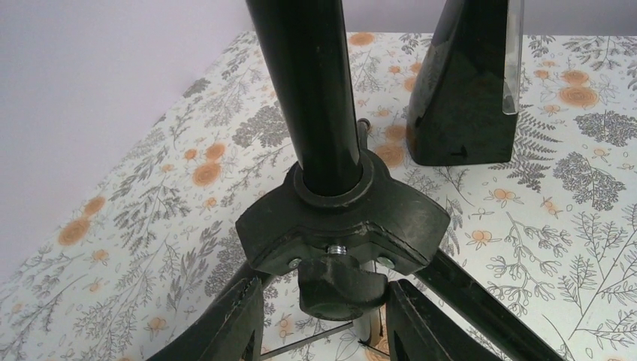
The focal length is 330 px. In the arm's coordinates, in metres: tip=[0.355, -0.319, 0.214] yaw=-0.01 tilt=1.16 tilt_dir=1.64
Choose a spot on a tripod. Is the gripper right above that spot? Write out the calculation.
Tripod: pixel (341, 218)
Going straight down, the gripper lands at: (326, 297)
Offset right in the picture ≈ 0.007 m
Offset up in the picture ≈ 0.019 m
Picture right, in the arm's axes = (cos(yaw), sin(yaw)) = (cos(-0.01), sin(-0.01)) = (1.000, -0.010)
Picture up, in the arm's axes = (-sin(yaw), cos(yaw)) = (0.010, 1.000)
Move = offset right × picture right + offset up × picture up = 0.007 × (1.000, -0.010) + 0.019 × (0.010, 1.000) = (0.007, 0.019) m
Target = tip + move = (0.355, -0.319) + (0.007, 0.019) = (0.362, -0.300) m
Distance to move = √(0.007² + 0.019²) = 0.02025 m
Lined up (within 0.02 m)? 0.02025 ≥ 0.02, so no
